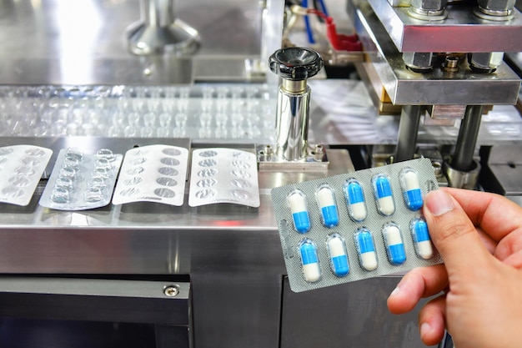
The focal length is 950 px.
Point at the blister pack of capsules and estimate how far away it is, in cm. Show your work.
Position in the image: (356, 224)
Opposite edges: (281, 244), (438, 186)
Size in pixels = √((438 - 281)² + (244 - 186)²) = 167 px
True size ≈ 7.9 cm
Depth = focal length × true size / size in pixels = 950 × 7.9 / 167 = 44.9 cm
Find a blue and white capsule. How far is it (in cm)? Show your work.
Position in the image: (338, 255)
Opposite edges: (333, 234), (342, 276)
Size in pixels = √((342 - 333)² + (276 - 234)²) = 43 px
True size ≈ 2.0 cm
Depth = focal length × true size / size in pixels = 950 × 2.0 / 43 = 44.2 cm
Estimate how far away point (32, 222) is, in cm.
48.1
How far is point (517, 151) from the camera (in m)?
0.547
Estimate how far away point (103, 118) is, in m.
0.570
